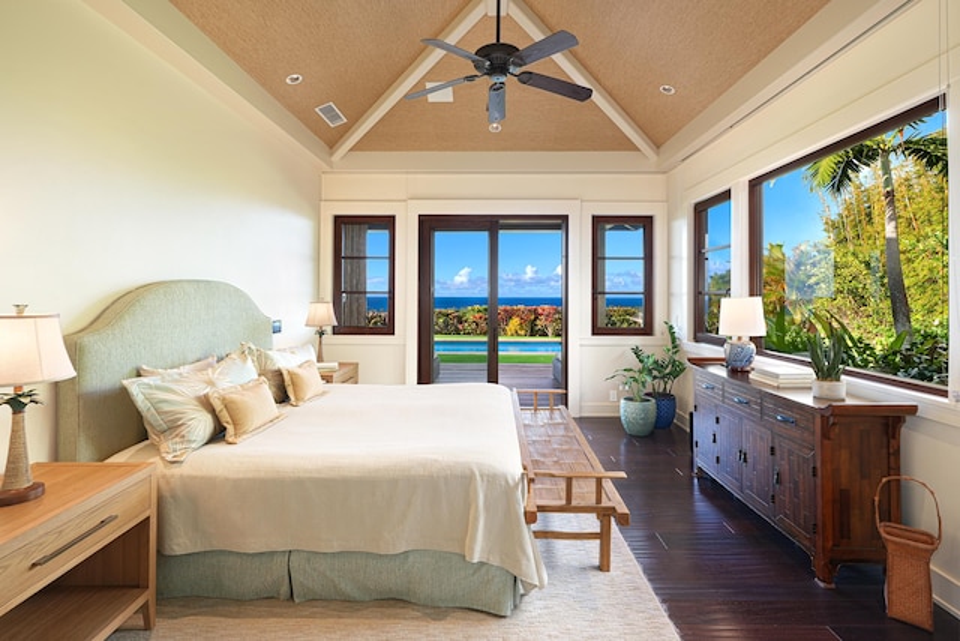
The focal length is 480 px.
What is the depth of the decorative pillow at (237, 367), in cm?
295.5
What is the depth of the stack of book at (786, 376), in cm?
281.4
